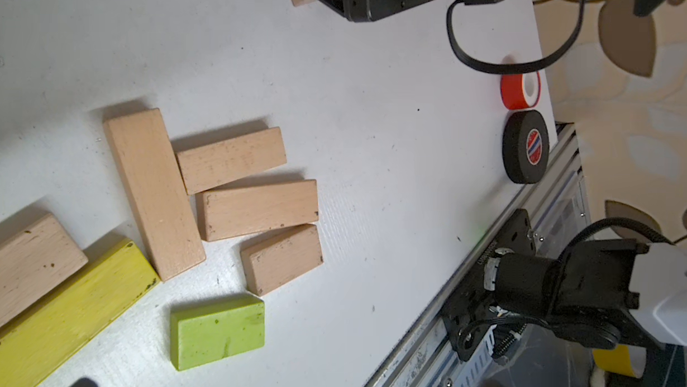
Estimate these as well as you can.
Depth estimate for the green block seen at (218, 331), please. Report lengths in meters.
0.233 meters
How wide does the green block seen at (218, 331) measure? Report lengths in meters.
0.033 meters
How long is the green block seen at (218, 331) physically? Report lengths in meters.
0.060 meters
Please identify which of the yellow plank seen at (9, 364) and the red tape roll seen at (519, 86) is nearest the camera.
the yellow plank
